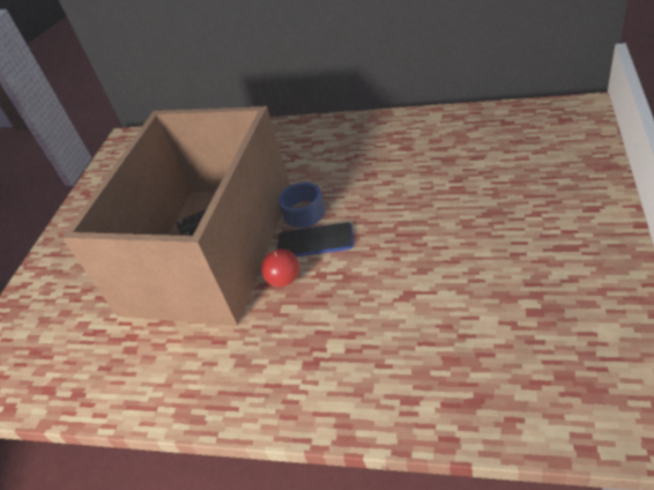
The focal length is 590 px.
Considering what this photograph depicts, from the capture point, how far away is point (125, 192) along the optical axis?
115.4 centimetres

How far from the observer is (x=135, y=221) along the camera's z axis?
1190 millimetres

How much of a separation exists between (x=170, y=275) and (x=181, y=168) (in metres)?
0.404

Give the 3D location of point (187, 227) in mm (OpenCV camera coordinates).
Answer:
(-295, -38, 1254)

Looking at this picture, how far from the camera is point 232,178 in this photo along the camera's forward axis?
1.050 m

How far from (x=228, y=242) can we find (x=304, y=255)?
0.193 m

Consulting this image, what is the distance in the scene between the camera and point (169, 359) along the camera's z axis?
106.4 centimetres

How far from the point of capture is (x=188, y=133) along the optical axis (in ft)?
4.157

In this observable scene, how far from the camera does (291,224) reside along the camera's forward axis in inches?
49.15

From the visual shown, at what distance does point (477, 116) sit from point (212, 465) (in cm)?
122.9

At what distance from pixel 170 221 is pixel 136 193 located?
13.8 centimetres

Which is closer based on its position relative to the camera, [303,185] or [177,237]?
[177,237]

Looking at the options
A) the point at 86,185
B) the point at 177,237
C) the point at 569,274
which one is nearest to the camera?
the point at 177,237

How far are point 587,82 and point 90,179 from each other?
125.4 centimetres

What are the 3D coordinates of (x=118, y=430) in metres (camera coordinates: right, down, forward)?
(-0.346, 0.307, 0.979)

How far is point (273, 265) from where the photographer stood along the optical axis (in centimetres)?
109.4

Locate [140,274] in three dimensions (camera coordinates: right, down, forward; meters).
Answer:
(-0.328, 0.052, 1.038)

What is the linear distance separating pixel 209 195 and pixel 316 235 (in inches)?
12.41

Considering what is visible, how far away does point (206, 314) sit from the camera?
1.086 m

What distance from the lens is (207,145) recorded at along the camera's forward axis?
1279mm

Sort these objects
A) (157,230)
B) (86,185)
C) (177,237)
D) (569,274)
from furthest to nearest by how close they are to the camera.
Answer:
(86,185) → (157,230) → (569,274) → (177,237)
